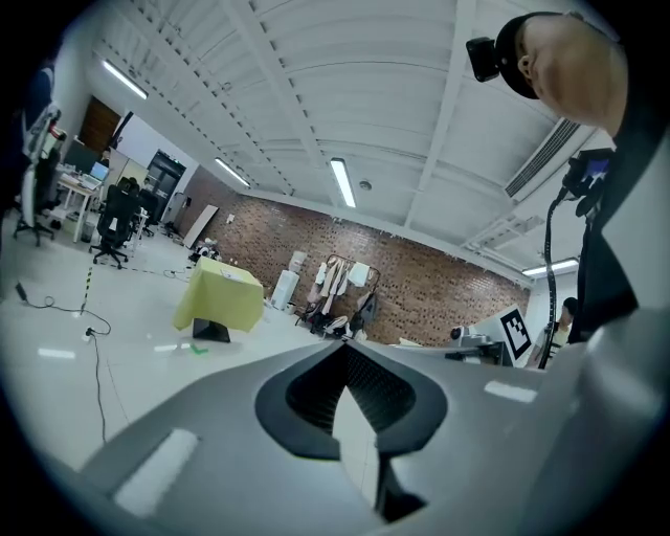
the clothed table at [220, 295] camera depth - 1199 millimeters.
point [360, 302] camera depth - 2905 millimeters.
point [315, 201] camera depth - 3879 millimeters.
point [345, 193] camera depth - 2537 millimeters.
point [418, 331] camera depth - 2821 millimeters.
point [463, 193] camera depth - 1854 millimeters.
